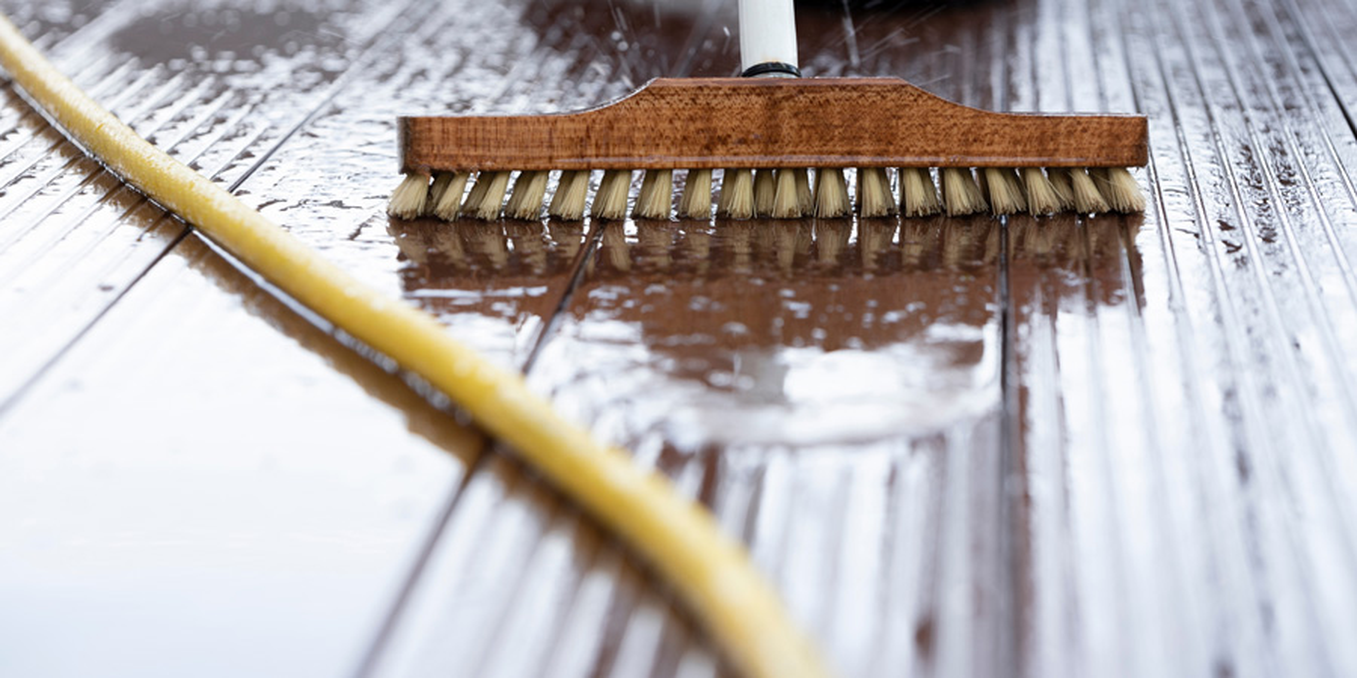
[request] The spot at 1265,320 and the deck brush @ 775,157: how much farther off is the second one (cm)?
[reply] 11 cm
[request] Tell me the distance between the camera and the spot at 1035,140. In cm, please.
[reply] 74 cm
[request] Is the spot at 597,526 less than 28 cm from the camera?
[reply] no
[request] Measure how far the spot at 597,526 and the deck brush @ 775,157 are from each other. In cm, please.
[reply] 25 cm
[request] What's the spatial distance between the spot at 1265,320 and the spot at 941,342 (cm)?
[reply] 11 cm
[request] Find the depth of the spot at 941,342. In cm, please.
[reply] 62 cm
